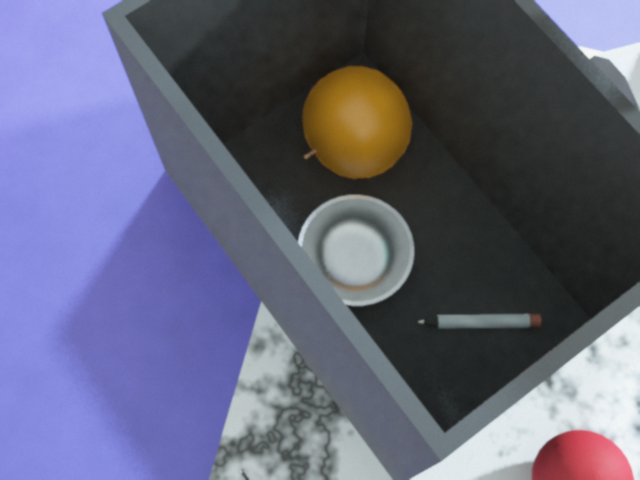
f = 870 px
distance from the pen at pixel <485, 321> to point <305, 112>: 8.0 in.
point <305, 112> range from camera: 25.2 in.
point <53, 396> depth (from camera): 24.9 in.
depth to the bowl at pixel <359, 247>: 26.1 in.
viewer distance to the pen at pixel <485, 321>: 25.2 in.
point <178, 183> camera distance: 26.0 in.
point <356, 99> distance from lens: 24.2 in.
